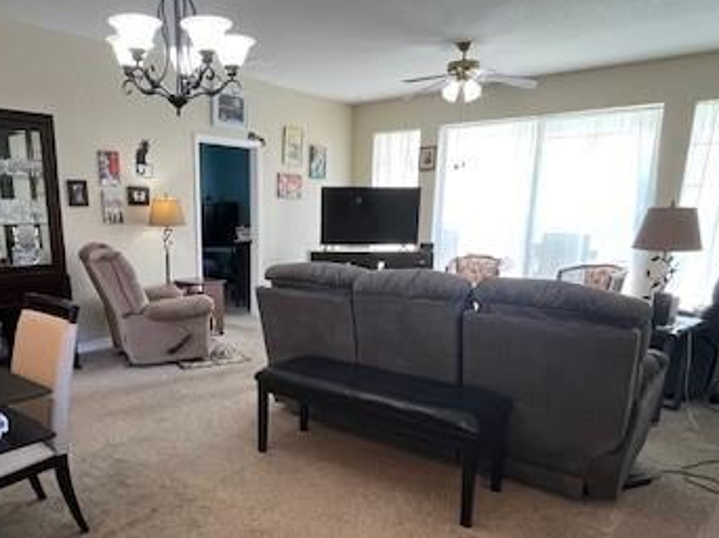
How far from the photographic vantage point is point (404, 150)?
7366 mm

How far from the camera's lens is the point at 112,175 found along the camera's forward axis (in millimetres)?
4679

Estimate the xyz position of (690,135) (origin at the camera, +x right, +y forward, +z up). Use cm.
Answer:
(294, 567, 114)

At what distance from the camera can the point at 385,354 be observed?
2.81m

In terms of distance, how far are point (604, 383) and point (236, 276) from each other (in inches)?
217

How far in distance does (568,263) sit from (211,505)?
511cm

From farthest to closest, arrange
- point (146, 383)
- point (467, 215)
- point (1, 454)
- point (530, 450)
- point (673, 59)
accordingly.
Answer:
1. point (467, 215)
2. point (673, 59)
3. point (146, 383)
4. point (530, 450)
5. point (1, 454)

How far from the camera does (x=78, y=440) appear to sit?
107 inches

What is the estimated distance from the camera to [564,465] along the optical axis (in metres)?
2.47

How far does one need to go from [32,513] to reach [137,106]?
387cm

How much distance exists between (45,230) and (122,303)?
0.81 meters

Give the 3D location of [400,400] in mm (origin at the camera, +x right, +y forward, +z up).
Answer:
(163, 2350, -592)

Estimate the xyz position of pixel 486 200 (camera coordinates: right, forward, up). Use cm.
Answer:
(142, 681, 73)

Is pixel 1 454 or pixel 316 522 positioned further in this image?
pixel 316 522

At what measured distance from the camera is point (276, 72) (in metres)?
5.85

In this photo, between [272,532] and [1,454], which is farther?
[272,532]

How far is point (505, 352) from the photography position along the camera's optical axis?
247 centimetres

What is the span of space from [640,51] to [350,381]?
4.54 meters

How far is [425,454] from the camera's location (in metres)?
2.84

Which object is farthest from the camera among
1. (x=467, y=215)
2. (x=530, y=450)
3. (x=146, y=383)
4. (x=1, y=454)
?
(x=467, y=215)

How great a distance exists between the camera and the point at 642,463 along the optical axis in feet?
9.72

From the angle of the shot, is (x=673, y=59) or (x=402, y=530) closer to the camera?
(x=402, y=530)

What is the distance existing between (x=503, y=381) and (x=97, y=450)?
2.11m
